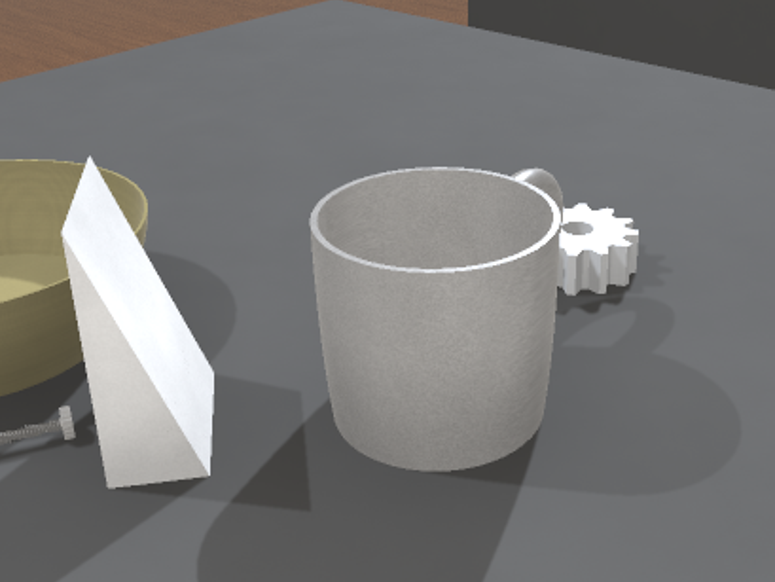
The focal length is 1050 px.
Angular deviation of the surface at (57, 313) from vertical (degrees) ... 17°
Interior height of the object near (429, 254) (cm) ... 6 centimeters
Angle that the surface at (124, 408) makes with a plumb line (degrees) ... 0°
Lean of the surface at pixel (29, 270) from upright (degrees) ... 90°
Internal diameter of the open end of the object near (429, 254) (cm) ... 7 centimeters
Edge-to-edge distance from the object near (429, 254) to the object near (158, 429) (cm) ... 4 centimeters
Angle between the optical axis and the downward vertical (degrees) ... 61°
